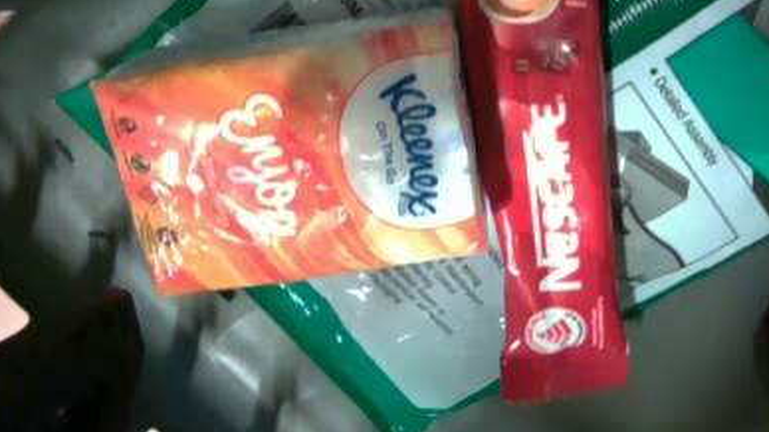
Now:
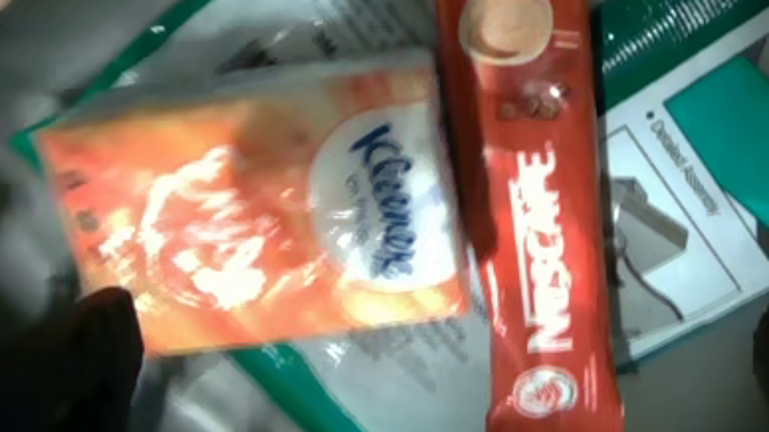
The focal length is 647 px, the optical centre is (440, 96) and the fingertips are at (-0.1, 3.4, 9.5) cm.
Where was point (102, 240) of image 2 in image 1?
[153, 181]
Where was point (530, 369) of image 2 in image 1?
[542, 309]
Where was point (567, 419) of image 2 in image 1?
[577, 355]
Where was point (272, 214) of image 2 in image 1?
[307, 158]
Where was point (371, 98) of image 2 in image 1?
[399, 49]
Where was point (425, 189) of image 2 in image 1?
[447, 133]
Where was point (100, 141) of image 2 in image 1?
[150, 91]
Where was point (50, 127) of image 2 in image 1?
[104, 79]
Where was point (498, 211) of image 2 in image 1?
[512, 159]
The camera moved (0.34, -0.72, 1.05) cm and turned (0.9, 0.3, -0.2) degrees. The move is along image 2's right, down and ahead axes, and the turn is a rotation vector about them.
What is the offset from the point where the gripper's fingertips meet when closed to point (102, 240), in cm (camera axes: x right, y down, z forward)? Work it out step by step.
In image 1: (153, 181)
Lens distortion: small
Corrected for the turn = (153, 181) rotated by (-0.9, -0.3, 0.2) degrees = (148, 191)
Disparity in y = 191 - 240 = -49 px
Pixels from centre = 191 - 96 = 95 px
Depth = (focal length · move down - pixels from centre · move ahead) / disparity = (647 · (-0.72) - 95 · 1.05) / (-49) = (-465.84 - 99.75) / (-49) = -565.59 / (-49) = 11.5 cm
Right of the camera = (x - centre x) · depth / focal length = (102 - 440) · 11.5 / 647 = -6.0 cm
Down from the camera = (y - centre y) · depth / focal length = (240 - 96) · 11.5 / 647 = 2.6 cm
Offset = (right, down, depth) - fingertips = (-6.0, 2.6, 11.5) - (-0.1, 3.4, 9.5) = (-5.9, -0.8, 2.0) cm
Between the fingers? no
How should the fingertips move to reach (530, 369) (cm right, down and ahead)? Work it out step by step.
In image 1: (542, 309)
Lens distortion: small
Corrected for the turn = (542, 309) rotated by (-0.9, -0.3, 0.2) degrees = (538, 320)
Disparity in y = 320 - 369 = -49 px
Pixels from centre = 320 - 96 = 224 px
Depth = (focal length · move down - pixels from centre · move ahead) / disparity = (647 · (-0.72) - 224 · 1.05) / (-49) = (-465.84 - 235.2) / (-49) = -701.04 / (-49) = 14.3 cm
Right of the camera = (x - centre x) · depth / focal length = (530 - 440) · 14.3 / 647 = 2.0 cm
Down from the camera = (y - centre y) · depth / focal length = (369 - 96) · 14.3 / 647 = 6.0 cm
Offset = (right, down, depth) - fingertips = (2.0, 6.0, 14.3) - (-0.1, 3.4, 9.5) = (2.1, 2.6, 4.8) cm
Between the fingers? no
